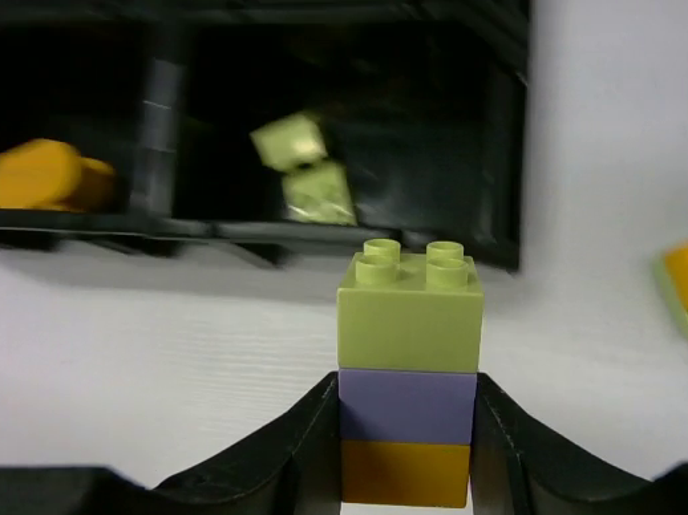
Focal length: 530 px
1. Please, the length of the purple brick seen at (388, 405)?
~3.1 centimeters.
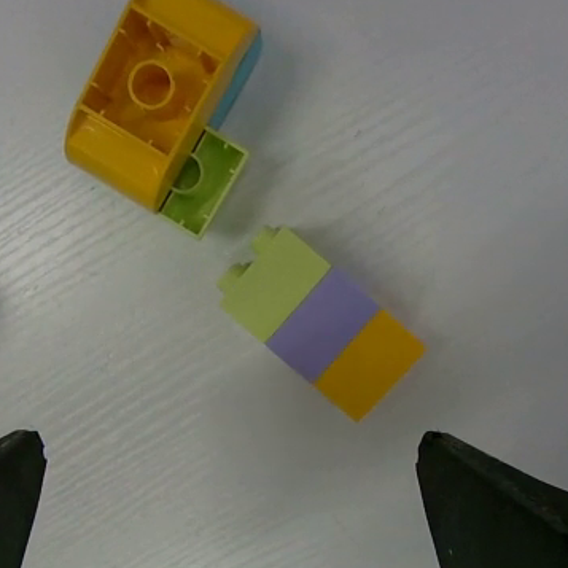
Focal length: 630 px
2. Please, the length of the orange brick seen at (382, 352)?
~3.1 centimeters.
